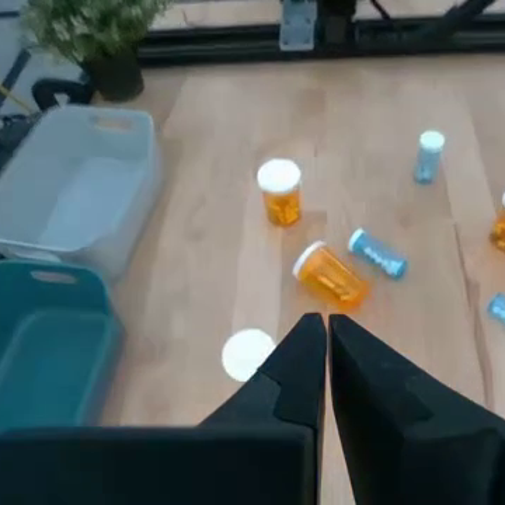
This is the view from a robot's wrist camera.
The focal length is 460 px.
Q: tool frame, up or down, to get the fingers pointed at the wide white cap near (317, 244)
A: down
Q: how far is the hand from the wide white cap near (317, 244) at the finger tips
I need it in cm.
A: 34.0
